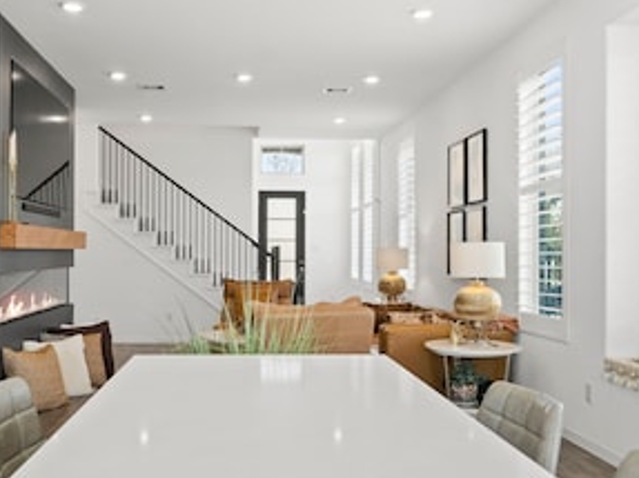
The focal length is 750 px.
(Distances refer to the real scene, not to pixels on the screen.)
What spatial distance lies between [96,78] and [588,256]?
4721mm

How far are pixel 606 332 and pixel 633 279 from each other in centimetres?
33

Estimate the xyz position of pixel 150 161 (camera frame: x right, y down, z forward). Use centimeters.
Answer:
(-241, -110, 1044)

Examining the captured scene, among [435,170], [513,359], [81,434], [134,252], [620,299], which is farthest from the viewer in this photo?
[134,252]

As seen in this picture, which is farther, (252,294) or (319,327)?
(252,294)

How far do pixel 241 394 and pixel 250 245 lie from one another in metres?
9.05

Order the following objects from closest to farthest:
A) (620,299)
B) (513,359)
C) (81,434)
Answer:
(81,434)
(620,299)
(513,359)

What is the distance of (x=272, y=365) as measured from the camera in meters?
2.04

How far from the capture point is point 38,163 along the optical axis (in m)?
6.01

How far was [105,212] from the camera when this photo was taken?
368 inches

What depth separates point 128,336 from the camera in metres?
9.33

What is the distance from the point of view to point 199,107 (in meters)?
8.42

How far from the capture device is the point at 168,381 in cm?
177

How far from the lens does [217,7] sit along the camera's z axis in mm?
4946

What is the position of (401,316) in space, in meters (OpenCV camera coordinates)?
(0.68, 0.66, 6.40)

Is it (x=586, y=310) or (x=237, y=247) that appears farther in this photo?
(x=237, y=247)

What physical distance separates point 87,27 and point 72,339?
2.35m

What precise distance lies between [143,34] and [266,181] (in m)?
7.09

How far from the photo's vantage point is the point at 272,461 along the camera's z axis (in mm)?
1131

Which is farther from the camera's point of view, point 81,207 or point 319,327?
point 81,207

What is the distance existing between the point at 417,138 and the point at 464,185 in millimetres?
1800

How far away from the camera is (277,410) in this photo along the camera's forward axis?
1.49 m

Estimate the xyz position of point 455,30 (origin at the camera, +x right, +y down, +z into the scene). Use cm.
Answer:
(98, -153, 558)
